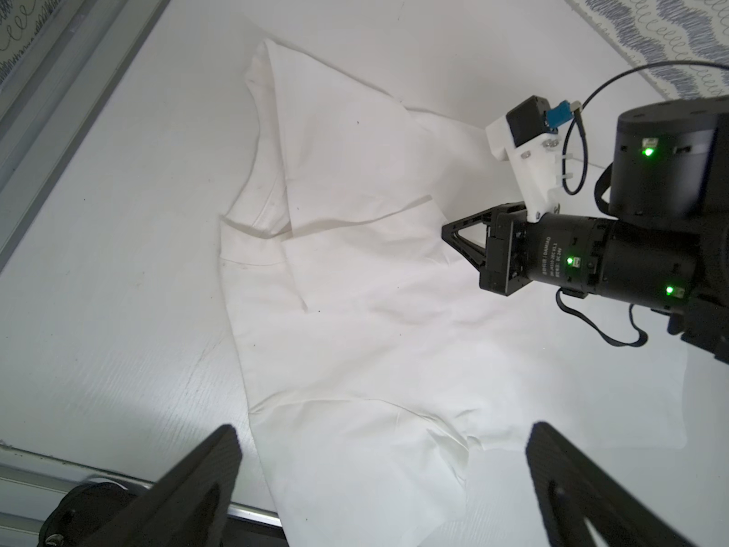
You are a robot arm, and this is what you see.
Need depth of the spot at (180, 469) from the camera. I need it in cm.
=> 7.8 cm
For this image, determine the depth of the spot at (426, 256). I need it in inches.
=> 13.9 in
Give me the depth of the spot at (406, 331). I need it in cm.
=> 34.3 cm
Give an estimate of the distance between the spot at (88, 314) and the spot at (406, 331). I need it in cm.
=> 28.8 cm
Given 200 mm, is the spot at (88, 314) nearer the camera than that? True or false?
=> false
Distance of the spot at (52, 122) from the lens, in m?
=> 0.278 m
